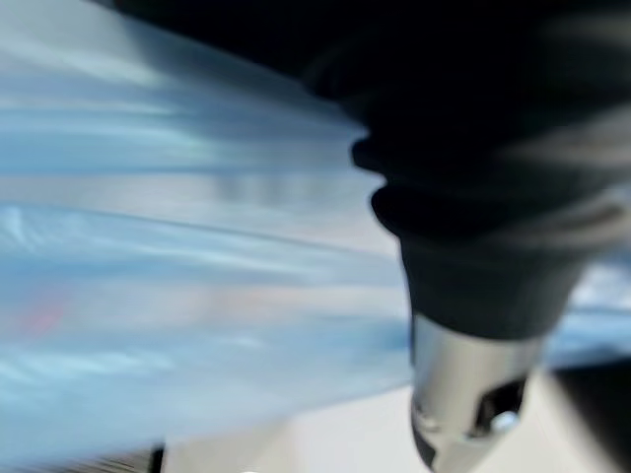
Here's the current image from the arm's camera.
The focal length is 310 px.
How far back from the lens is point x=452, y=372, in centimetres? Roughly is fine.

17 centimetres

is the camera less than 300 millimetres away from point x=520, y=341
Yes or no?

Yes

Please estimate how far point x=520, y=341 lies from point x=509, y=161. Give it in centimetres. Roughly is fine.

8 centimetres

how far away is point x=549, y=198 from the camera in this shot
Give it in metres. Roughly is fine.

0.08 metres

